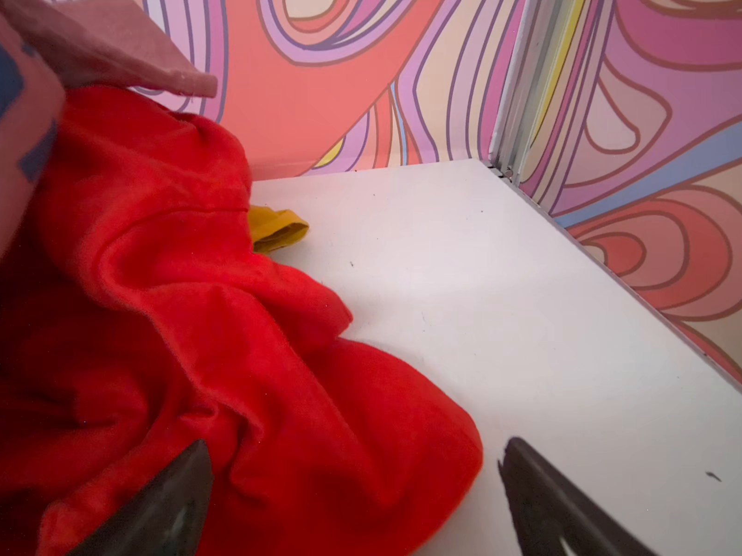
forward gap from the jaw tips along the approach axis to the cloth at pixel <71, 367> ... 19 mm
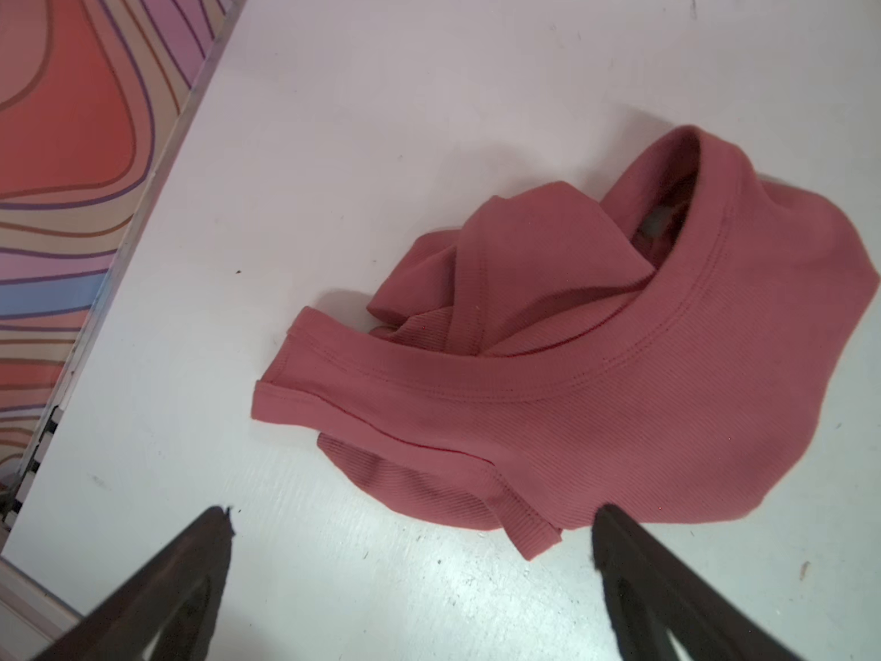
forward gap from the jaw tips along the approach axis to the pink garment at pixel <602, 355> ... 82 mm
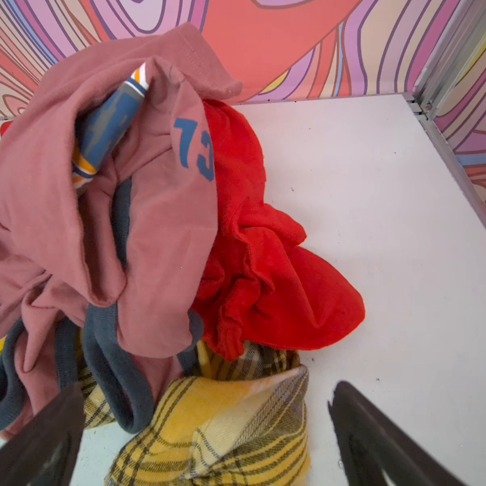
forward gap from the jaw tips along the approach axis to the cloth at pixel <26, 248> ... 95 mm
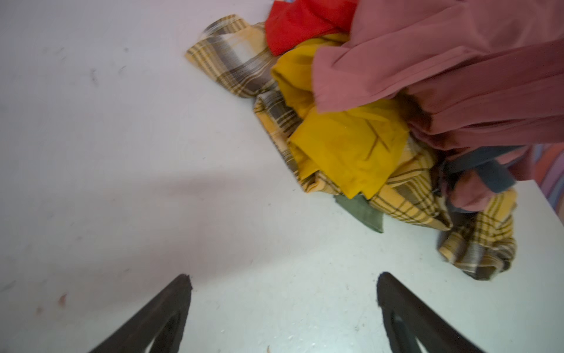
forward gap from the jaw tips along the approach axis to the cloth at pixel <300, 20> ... 251 mm
